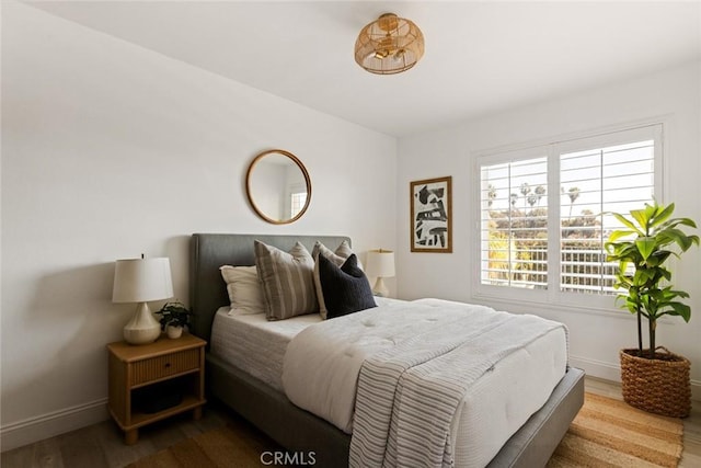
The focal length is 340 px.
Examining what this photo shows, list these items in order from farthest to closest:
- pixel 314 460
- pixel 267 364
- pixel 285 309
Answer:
1. pixel 285 309
2. pixel 267 364
3. pixel 314 460

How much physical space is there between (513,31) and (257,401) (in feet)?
8.89

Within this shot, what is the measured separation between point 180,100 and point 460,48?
2.05 metres

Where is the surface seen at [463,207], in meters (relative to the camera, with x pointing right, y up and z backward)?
(1.26, 0.29, -3.78)

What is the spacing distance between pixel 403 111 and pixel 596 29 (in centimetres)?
168

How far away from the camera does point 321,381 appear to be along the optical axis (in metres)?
1.56

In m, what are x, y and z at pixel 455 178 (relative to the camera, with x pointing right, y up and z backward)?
(1.18, 0.63, -3.86)

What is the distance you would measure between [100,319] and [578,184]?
12.6ft

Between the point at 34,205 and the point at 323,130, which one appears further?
the point at 323,130

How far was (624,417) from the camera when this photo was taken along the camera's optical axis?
2.31 metres

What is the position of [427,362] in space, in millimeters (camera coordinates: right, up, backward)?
(322, -534, -1421)

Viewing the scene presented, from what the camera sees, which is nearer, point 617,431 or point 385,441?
point 385,441

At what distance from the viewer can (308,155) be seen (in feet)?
11.2

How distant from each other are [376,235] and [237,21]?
8.74 ft

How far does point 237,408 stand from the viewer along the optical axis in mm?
2053

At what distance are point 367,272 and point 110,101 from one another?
2.68 m

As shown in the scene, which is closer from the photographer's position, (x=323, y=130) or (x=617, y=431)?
(x=617, y=431)

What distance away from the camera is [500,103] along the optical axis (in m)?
3.28

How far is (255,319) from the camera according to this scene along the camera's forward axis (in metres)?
2.29

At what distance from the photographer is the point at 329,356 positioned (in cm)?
160

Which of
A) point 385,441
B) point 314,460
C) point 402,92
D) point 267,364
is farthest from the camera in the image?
point 402,92

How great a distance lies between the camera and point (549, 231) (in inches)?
125

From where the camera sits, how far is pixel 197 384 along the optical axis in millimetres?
2227
